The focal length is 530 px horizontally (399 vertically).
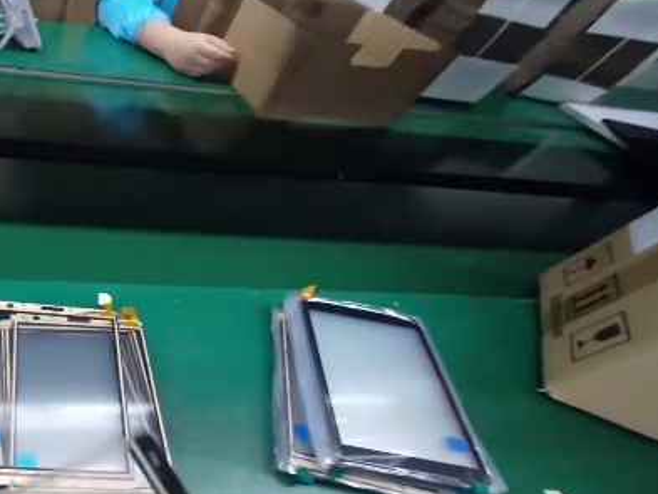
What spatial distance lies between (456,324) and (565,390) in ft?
0.406

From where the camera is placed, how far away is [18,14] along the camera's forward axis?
85.9 centimetres

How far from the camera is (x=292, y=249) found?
2.583ft

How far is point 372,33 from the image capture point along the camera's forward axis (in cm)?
111.9

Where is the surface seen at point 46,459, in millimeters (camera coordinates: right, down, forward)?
(-175, 194, 316)

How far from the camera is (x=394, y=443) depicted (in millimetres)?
466

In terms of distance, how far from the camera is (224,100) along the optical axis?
1.149 meters

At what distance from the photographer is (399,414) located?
0.498 meters

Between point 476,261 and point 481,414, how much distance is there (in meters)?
0.367

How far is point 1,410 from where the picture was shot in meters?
0.330

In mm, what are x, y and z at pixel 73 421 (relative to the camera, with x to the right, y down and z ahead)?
(-171, 171, 353)

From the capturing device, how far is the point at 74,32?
3.878 ft

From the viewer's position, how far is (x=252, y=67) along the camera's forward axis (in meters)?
1.066

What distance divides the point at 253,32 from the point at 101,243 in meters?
0.675

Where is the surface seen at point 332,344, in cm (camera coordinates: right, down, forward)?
(0.3, 11.7, 53.5)

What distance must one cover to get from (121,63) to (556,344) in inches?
39.24

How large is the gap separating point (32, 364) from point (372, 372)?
0.973ft
